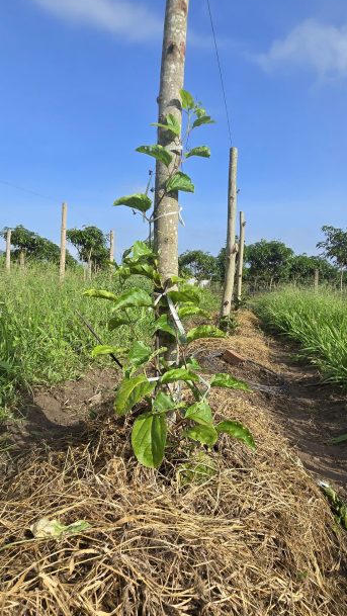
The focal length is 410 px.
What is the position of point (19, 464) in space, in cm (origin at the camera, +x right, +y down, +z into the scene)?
(-72, 73, 189)

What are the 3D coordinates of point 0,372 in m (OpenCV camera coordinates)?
(-1.20, 0.45, 2.80)

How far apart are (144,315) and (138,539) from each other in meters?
3.85

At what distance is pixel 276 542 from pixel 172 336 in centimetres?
81

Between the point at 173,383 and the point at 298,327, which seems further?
the point at 298,327

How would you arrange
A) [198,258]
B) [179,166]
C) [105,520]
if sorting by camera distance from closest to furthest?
[105,520] → [179,166] → [198,258]

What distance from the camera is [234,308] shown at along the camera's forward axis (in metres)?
9.34

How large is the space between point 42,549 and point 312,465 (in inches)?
74.1

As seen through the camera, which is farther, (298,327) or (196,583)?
(298,327)

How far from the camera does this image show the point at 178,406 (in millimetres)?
1474

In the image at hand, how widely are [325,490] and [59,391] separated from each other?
1.81 m

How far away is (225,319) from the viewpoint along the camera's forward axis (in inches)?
252

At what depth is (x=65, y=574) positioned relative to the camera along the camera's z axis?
1.03 meters

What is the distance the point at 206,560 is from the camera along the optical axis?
112 centimetres

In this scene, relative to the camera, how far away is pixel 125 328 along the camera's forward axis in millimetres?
4667

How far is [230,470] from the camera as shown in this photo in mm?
1565

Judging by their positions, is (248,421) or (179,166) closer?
(179,166)

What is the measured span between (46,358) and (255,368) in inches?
106

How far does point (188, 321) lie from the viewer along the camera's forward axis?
7.12 meters

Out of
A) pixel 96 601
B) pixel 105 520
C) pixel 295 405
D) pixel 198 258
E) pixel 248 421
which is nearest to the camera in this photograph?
pixel 96 601

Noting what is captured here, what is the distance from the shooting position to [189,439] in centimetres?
160

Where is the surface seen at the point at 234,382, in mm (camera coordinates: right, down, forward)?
(234, 290, 1591)

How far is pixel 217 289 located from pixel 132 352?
62.3 feet
